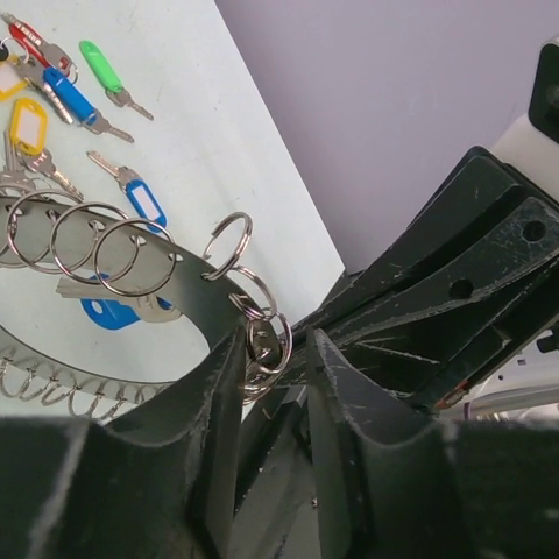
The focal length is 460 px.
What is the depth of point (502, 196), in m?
0.176
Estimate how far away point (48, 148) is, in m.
0.325
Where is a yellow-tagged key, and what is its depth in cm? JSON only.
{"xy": [27, 131], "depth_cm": 31.0}
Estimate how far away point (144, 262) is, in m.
0.134
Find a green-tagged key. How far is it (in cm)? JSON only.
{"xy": [94, 57], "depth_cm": 39.1}
